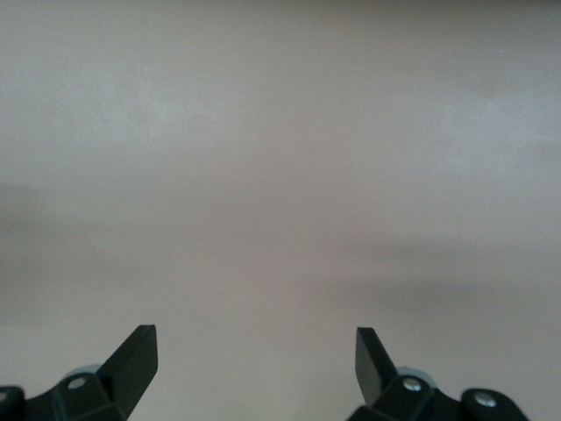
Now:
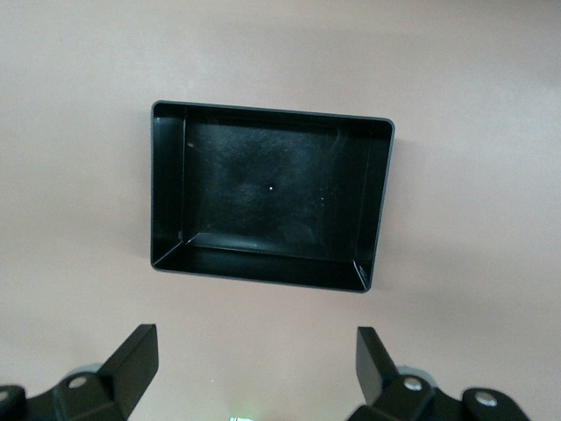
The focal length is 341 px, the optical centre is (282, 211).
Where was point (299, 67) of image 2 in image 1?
[255, 104]
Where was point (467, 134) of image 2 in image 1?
[421, 149]
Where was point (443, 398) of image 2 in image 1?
on the gripper
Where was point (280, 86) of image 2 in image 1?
[240, 124]
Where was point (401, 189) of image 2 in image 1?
[367, 208]
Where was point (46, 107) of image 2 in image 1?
[10, 169]
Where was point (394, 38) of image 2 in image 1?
[340, 68]
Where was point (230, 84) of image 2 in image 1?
[191, 127]
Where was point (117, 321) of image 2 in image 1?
hidden
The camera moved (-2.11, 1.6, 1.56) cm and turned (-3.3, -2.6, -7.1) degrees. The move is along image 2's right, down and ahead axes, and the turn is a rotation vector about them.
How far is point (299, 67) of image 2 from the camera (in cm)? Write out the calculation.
Same point in image 1: (255, 104)
Lens distortion: small
With the camera's turn undone = (255, 104) rotated by (3.3, 2.6, 7.1) degrees = (285, 81)
Disparity in x = 285 - 299 = -14 px
Pixels from centre = 285 - 282 = 3 px
Depth = (focal length · move right - pixels from centre · move ahead) / disparity = (341 · (-2.11) - 3 · 1.56) / (-14) = (-719.51 - 4.68) / (-14) = -724.19 / (-14) = 51.7 cm
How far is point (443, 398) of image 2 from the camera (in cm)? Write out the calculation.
Same point in image 1: it moves with the camera, so can't triangulate
Depth by eye ≈ 10.5 cm
